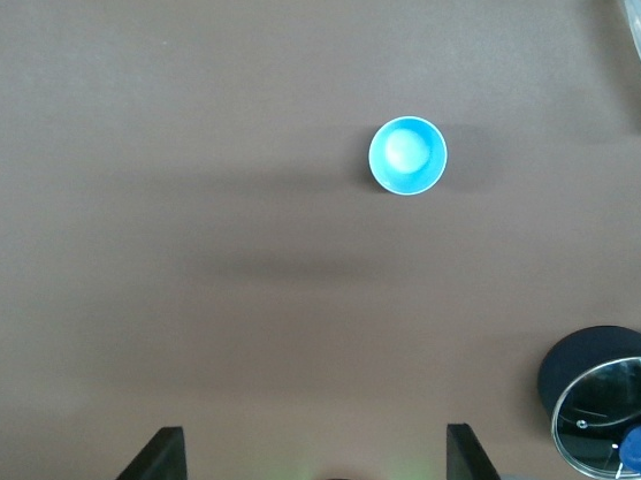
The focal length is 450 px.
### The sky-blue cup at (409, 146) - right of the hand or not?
yep

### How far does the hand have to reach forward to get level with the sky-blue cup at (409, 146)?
The sky-blue cup at (409, 146): 35.0 centimetres.

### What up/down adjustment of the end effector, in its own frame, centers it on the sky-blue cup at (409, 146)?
Move 15.6 centimetres up.

